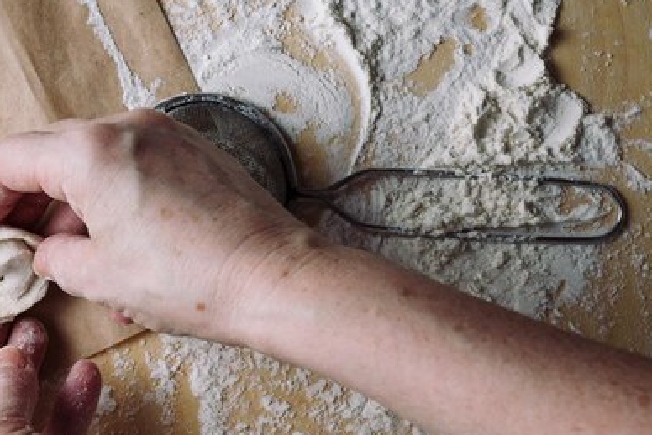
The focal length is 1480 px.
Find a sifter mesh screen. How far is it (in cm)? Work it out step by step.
Location: (239, 141)
Opposite edges: (168, 104), (289, 187)
Size in the image = √((289 − 168)² + (187 − 104)²) = 147 px
Actual size ≈ 6.4 cm
Depth = focal length × actual size / size in the image = 1480 × 6.4 / 147 = 64.4 cm
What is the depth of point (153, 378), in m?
0.65
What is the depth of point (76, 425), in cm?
62.8
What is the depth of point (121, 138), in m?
0.56
